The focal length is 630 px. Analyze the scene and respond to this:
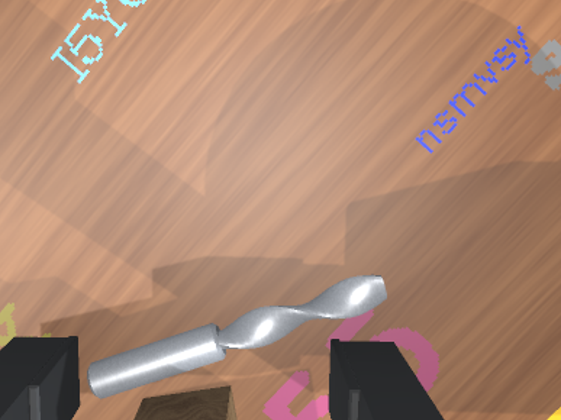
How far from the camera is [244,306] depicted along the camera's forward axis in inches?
6.08

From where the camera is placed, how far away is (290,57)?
14.6 cm

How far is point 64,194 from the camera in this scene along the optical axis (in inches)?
5.89

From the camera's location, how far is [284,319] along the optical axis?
0.148 m

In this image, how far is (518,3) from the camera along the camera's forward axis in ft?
0.478

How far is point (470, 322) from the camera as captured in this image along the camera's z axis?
6.15 inches

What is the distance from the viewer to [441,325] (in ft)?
0.512
